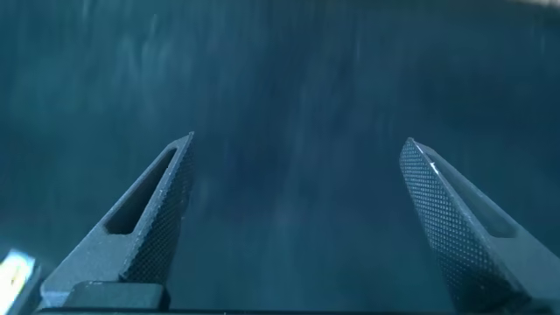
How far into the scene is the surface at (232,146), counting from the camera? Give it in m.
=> 0.324
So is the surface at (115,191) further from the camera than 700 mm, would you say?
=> No.
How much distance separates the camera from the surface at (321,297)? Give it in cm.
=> 30.8
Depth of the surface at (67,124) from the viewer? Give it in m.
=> 0.377
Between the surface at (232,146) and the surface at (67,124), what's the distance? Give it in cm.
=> 23.8
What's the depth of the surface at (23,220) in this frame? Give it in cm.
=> 40.7
